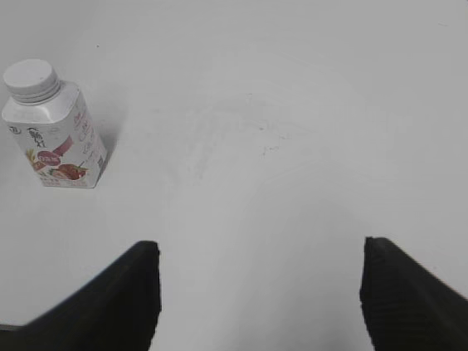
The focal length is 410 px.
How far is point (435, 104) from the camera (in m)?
0.51
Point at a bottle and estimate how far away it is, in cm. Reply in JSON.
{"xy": [56, 142], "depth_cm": 36.2}
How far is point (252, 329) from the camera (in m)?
0.34
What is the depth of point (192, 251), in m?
0.38
